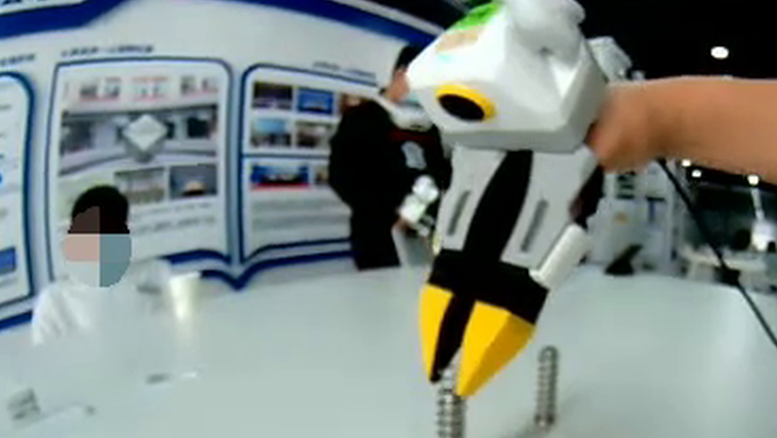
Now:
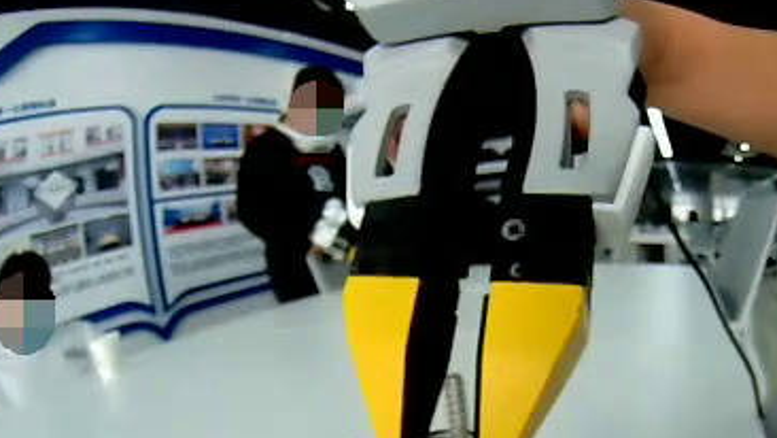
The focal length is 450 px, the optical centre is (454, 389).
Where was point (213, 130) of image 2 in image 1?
[309, 95]
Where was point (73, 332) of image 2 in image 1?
[149, 269]
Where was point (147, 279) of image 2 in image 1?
[227, 230]
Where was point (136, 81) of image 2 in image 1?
[236, 38]
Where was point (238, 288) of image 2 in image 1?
[319, 250]
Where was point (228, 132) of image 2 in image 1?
[323, 99]
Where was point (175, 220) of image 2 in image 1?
[262, 176]
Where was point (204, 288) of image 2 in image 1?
[284, 246]
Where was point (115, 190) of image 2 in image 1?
[206, 139]
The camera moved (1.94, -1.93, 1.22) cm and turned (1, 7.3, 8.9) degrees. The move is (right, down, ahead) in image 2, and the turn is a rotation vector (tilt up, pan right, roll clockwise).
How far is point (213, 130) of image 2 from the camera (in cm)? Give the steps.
Match in image 1: (309, 95)
Lens distortion: too large to triangulate
Depth ≈ 191.5 cm
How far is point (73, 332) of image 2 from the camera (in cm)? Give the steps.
Match in image 1: (149, 269)
Lens distortion: too large to triangulate
Depth ≈ 96.5 cm
